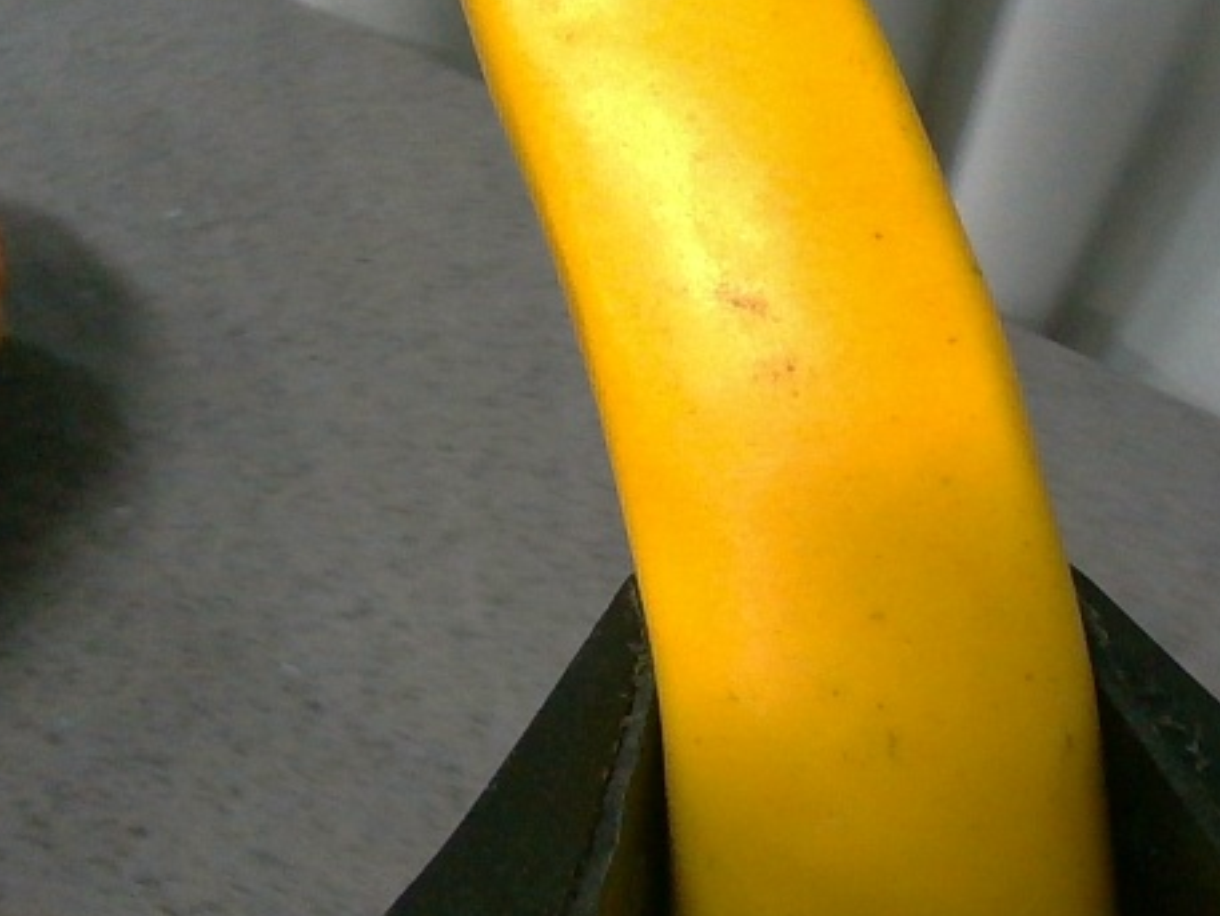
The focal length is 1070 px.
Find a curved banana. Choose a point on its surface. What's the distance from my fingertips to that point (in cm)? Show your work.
Where the fingertips would meet: pixel (811, 593), depth ≈ 10.0 cm
Curved banana: pixel (876, 690), depth ≈ 7.0 cm
Forward = object depth − fingertip depth = 7.0 − 10.0 = -3.0 cm
Right of the fingertips ≈ 0.2 cm
Down from the fingertips ≈ 0.0 cm
Total distance = √(forward² + right² + down²) = √((-3.0)² + 0.2² + 0.0²) = 3.0 cm
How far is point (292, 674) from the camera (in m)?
0.303
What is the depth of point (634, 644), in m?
0.084
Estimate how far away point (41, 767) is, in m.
0.284
